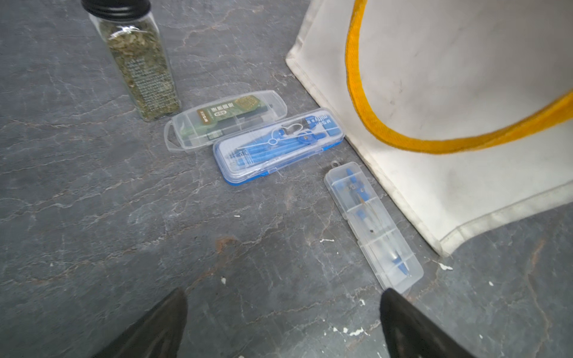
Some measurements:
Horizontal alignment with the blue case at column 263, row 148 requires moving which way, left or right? left
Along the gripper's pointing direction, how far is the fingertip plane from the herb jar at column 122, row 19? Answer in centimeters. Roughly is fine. around 11 cm
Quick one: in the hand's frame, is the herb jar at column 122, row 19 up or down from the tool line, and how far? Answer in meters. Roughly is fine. up by 0.12 m
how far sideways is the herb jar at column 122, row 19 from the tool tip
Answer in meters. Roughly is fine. left by 0.11 m
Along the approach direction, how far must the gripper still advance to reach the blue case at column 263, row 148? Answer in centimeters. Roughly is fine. around 14 cm
